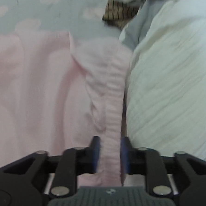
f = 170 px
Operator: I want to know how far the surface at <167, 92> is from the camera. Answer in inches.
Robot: 6.6
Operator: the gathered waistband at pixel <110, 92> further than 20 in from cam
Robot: No
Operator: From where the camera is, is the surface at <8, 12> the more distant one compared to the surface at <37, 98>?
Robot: Yes
